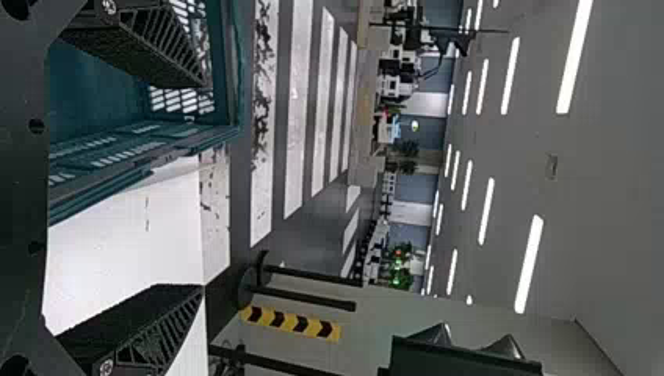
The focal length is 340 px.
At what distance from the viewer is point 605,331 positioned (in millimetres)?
2462

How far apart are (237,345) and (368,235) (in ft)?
28.16

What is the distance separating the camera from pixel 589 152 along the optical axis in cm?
300.0

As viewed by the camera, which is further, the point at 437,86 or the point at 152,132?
the point at 437,86

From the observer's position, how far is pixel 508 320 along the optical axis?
109.81 inches

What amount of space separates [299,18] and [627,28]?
2701mm

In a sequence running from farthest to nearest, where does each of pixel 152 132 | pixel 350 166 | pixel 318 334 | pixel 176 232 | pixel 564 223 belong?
pixel 350 166 → pixel 564 223 → pixel 318 334 → pixel 176 232 → pixel 152 132

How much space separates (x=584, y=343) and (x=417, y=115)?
10.45 m

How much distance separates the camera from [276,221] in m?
3.19

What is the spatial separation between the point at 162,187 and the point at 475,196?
7.57 m

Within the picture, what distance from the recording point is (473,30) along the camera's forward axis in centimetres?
571.9

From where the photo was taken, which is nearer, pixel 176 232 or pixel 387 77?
pixel 176 232

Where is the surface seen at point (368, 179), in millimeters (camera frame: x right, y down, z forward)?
(730, -139, 6806)

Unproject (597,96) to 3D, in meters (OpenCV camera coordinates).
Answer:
(2.357, -0.801, 2.989)

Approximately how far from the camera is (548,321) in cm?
280.6

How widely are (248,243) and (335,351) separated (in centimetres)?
105.6

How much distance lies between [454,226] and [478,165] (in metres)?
2.26

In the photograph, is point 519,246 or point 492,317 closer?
point 492,317

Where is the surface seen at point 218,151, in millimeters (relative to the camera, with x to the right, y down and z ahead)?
(-699, -216, 2086)

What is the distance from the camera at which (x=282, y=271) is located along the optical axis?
2.98 m

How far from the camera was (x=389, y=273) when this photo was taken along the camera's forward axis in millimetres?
10628

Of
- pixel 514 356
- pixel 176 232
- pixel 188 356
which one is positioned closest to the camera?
pixel 176 232

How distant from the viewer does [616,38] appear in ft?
9.26
